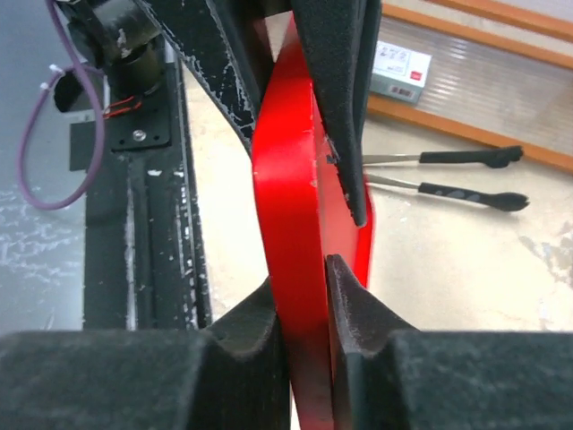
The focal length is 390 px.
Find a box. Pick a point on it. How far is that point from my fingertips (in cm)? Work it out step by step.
Where the fingertips would meet: pixel (311, 261), depth ≈ 15.0 cm
Box: pixel (402, 64), depth ≈ 47.4 cm
Forward = object depth − fingertip depth = 47.4 − 15.0 = 32.4 cm
Right of the fingertips ≈ 10.7 cm
Down from the fingertips ≈ -20.7 cm
Distance = √(forward² + right² + down²) = √(32.4² + 10.7² + (-20.7)²) = 39.9 cm
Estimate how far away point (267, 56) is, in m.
0.105
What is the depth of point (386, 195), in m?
0.467
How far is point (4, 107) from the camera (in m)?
0.473
